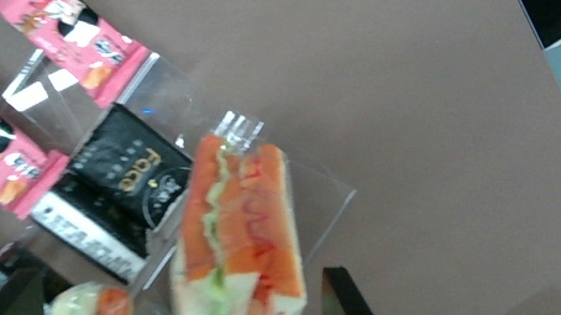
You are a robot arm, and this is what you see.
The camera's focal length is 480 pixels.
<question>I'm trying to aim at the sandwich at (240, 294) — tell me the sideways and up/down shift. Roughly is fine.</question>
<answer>Translate 2 cm right and 2 cm down.</answer>
